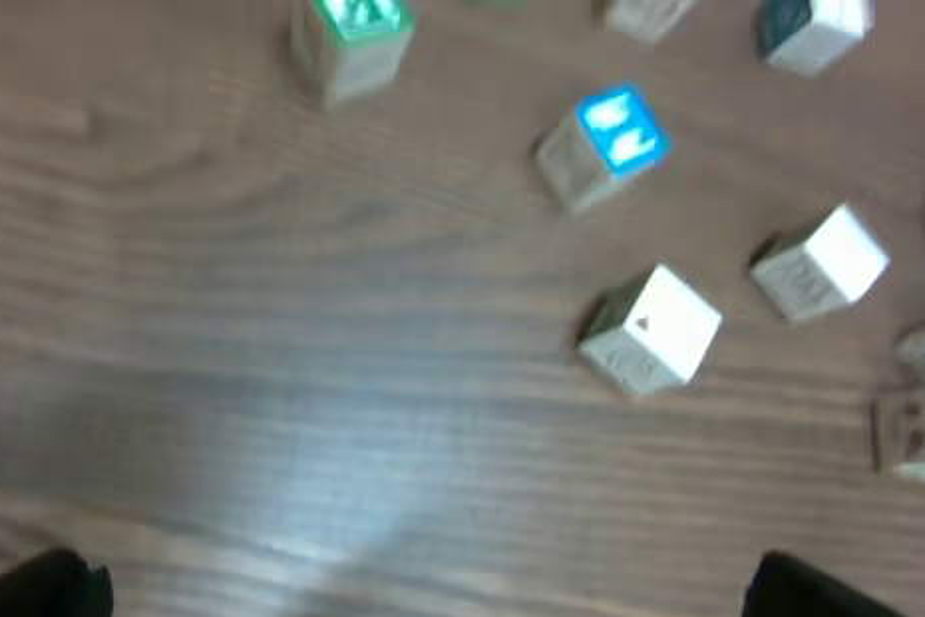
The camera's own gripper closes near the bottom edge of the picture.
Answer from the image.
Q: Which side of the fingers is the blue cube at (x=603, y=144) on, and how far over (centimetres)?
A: Right: 7 centimeters.
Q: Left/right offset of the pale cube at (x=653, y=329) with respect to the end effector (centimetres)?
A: Right: 9 centimeters.
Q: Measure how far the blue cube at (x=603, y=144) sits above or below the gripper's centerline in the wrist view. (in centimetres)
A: Up: 4 centimeters.
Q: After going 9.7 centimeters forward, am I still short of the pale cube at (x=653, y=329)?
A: Yes.
